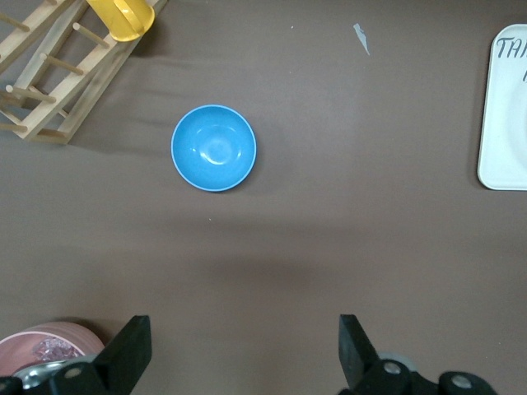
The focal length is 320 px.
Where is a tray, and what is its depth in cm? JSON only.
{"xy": [498, 148], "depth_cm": 53.7}
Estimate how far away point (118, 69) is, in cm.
53.4
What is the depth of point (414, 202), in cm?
55.5
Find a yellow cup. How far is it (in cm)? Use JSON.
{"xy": [122, 16], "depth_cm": 43.9}
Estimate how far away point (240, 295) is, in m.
0.59
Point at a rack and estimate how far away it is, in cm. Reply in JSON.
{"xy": [68, 87], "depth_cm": 47.6}
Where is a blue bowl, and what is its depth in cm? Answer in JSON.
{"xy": [214, 148], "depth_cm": 53.9}
